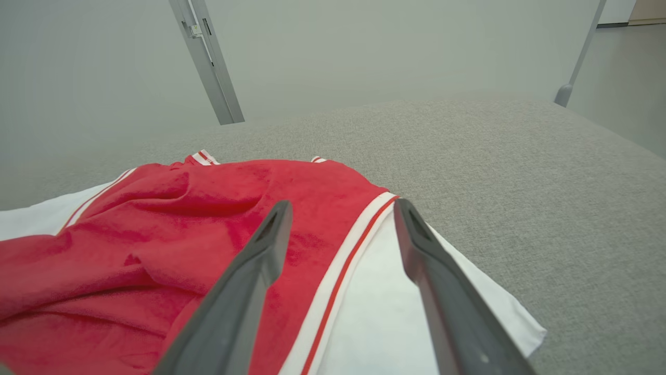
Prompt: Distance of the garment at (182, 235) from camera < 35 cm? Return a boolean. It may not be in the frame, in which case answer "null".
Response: True

